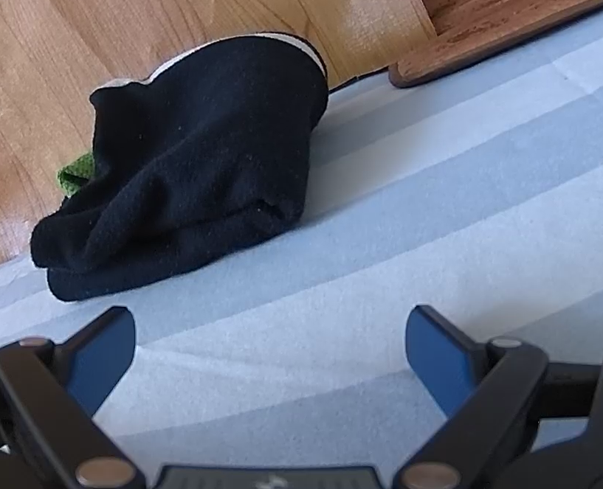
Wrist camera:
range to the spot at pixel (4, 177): 19.4 in.
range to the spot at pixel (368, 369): 8.0 in.
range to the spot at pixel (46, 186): 19.7 in.
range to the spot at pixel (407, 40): 17.4 in.
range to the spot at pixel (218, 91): 11.4 in.
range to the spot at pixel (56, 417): 2.9 in.
